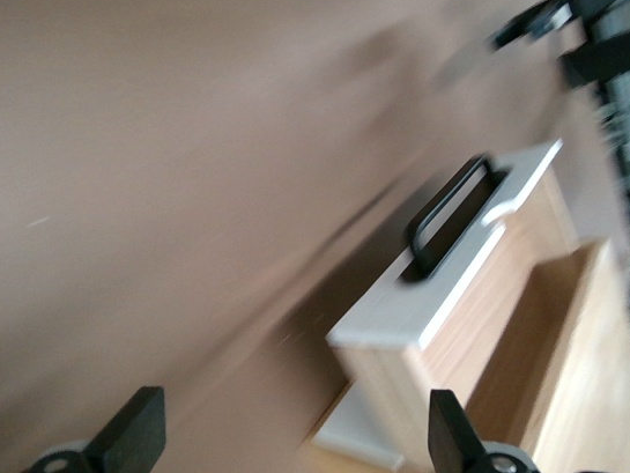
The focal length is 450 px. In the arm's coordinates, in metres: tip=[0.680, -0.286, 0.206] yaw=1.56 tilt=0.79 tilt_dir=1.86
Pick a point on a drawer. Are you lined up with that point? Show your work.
Drawer: at (439, 281)
Going straight down, the gripper lands at: (110, 347)
Offset right in the image ≈ 0.178 m
Offset up in the image ≈ 0.042 m
Image right, in the arm's axes = (cos(yaw), sin(yaw)) = (cos(1.56), sin(1.56)) = (0.011, 1.000)
Image up, in the arm's axes = (-sin(yaw), cos(yaw)) = (-1.000, 0.011)
Move = offset right · image right + offset up · image up = 0.178 · (0.011, 1.000) + 0.042 · (-1.000, 0.011) = (-0.040, 0.178) m
New position = tip + move = (0.680, -0.286) + (-0.040, 0.178) = (0.640, -0.108) m
Length of the move = √((-0.040)² + 0.178²) = 0.182 m
Lined up (within 0.02 m)? 0.182 ≥ 0.02, so no
